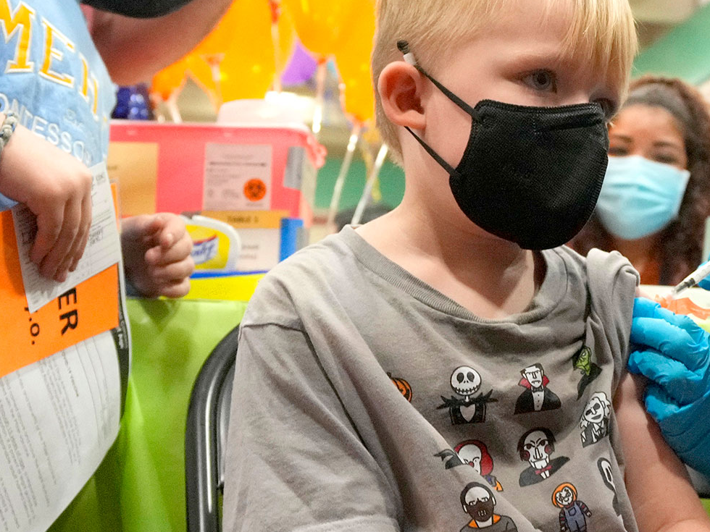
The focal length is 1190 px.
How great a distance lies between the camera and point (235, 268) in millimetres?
1617

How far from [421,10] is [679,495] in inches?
20.6

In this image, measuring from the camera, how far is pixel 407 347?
3.39 ft

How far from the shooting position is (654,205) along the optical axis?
252 cm

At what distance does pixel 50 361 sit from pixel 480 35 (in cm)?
49

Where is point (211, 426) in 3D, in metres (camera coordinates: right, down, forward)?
(-0.14, 0.16, 1.19)

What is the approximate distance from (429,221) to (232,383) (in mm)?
241

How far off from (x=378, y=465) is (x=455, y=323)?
0.47ft

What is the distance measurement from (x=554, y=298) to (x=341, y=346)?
23cm

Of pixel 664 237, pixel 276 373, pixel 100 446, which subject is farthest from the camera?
pixel 664 237

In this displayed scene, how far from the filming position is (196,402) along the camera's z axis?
121 cm

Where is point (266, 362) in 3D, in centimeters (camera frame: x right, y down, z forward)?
(-7, 8, 102)

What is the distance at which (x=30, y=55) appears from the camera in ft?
4.03

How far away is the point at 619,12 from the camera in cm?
113

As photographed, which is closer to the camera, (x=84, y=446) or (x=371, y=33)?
(x=84, y=446)

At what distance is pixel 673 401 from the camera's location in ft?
3.74

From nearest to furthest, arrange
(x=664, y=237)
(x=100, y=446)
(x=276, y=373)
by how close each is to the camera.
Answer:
(x=276, y=373) → (x=100, y=446) → (x=664, y=237)

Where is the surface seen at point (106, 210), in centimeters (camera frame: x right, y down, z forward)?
(-23, -5, 121)

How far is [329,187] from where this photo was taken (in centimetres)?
1529

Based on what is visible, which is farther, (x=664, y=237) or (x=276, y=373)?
(x=664, y=237)

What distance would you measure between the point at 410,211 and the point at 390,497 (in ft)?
0.96

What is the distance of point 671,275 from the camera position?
273cm

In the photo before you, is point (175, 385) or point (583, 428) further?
point (175, 385)
